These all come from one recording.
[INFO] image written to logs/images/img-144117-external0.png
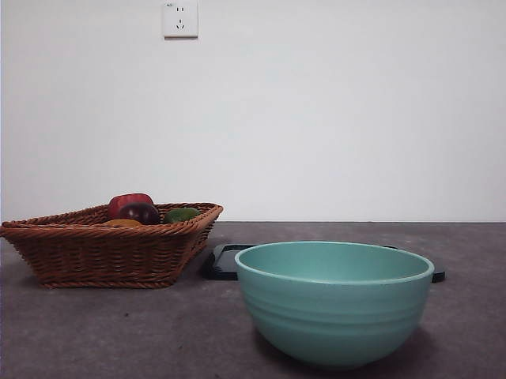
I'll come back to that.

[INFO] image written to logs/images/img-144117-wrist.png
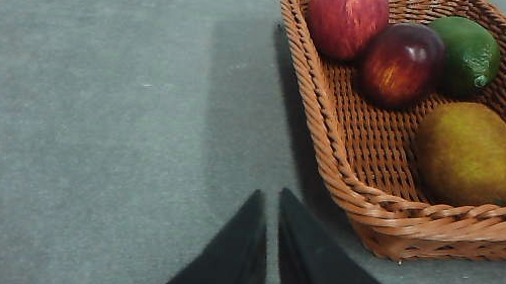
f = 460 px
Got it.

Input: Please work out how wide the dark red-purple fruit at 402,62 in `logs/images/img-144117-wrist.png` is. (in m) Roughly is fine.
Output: 0.07 metres
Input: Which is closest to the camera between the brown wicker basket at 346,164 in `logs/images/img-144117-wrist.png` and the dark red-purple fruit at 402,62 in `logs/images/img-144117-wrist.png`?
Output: The brown wicker basket
